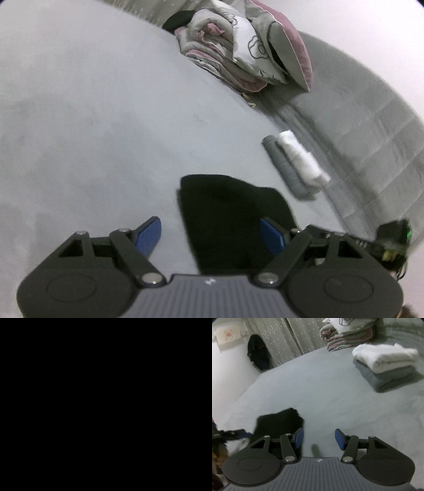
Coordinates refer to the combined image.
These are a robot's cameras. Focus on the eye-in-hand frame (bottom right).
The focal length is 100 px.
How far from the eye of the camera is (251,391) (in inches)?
33.15

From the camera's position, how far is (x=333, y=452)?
5.72 inches

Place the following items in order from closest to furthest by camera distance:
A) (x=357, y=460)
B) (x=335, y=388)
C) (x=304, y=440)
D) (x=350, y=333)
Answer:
(x=357, y=460) < (x=304, y=440) < (x=335, y=388) < (x=350, y=333)

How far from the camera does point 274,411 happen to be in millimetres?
324

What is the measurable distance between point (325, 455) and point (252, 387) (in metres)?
1.282

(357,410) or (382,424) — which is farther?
(357,410)

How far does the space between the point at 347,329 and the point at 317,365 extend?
1.257 feet

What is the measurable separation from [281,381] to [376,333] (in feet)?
2.749

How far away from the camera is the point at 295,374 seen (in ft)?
1.857

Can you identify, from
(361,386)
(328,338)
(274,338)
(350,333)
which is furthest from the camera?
(274,338)

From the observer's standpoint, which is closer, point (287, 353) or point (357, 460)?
point (357, 460)

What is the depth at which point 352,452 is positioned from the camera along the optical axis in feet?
0.207

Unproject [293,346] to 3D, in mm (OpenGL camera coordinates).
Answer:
(-620, 1443, -2019)

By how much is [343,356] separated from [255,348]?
235.6cm

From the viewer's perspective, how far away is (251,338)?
164.6 cm

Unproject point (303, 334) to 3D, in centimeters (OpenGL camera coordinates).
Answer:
(-37.4, 164.0, -182.7)

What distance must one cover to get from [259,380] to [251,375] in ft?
4.092

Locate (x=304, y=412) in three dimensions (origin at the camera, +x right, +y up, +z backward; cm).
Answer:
(-3.9, -1.7, -25.4)

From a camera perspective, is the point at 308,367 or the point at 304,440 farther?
the point at 308,367

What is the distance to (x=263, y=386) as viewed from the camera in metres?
0.707

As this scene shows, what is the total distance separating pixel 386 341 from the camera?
44.7 cm

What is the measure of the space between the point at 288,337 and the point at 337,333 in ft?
5.835

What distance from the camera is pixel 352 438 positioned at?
8.8 centimetres
